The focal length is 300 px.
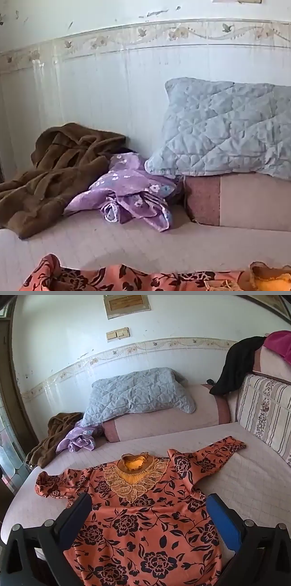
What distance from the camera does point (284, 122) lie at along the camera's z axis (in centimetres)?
70.8

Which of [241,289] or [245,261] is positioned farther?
[245,261]

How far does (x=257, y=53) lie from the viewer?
2.987 ft

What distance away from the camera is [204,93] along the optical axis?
0.858 meters

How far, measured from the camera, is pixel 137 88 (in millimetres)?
1037

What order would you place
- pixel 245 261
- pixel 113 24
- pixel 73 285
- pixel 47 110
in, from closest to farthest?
pixel 73 285, pixel 245 261, pixel 113 24, pixel 47 110

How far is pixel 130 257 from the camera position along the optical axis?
0.587 metres

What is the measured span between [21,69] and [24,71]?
1.5cm

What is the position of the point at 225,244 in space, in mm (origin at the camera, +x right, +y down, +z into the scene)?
(190, 221, 634)

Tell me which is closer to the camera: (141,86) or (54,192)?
(54,192)

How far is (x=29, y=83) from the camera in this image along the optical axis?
112.7cm

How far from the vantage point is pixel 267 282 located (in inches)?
18.54

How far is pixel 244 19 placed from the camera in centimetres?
89.4

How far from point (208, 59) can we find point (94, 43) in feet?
1.333

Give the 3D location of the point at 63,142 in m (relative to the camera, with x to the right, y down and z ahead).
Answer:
(-0.300, -0.016, 1.054)

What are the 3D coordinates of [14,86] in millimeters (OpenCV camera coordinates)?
(-542, -271, 1145)

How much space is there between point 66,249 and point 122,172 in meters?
0.250

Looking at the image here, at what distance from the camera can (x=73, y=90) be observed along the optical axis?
43.11 inches

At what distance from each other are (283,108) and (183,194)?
0.385m

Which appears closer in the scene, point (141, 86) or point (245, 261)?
point (245, 261)

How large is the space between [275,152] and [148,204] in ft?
1.106

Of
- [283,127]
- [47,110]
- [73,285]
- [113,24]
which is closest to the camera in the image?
[73,285]

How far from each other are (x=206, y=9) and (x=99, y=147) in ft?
1.985
